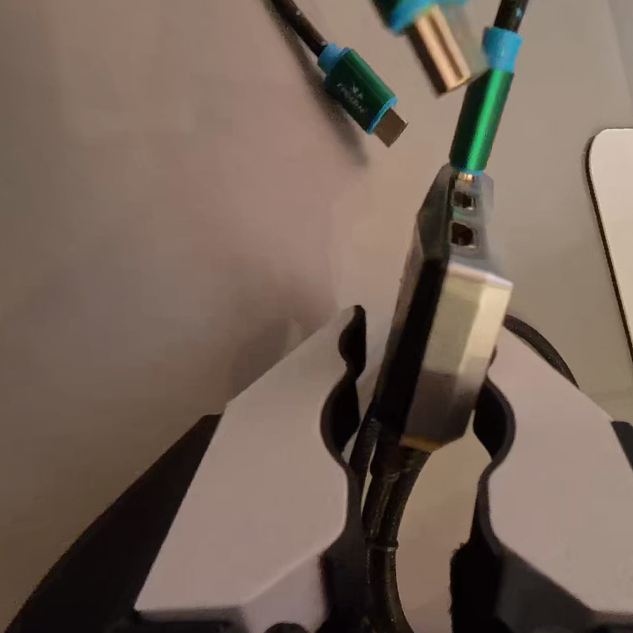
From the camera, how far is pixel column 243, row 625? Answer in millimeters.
~62 millimeters
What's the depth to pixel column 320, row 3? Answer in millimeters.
~234 millimeters
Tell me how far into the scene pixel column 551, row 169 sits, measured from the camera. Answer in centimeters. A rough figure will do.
~28 centimeters
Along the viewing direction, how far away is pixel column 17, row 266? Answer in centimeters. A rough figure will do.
~17 centimeters
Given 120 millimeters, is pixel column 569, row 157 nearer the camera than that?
No
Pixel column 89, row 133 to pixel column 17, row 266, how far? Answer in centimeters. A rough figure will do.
~5 centimeters
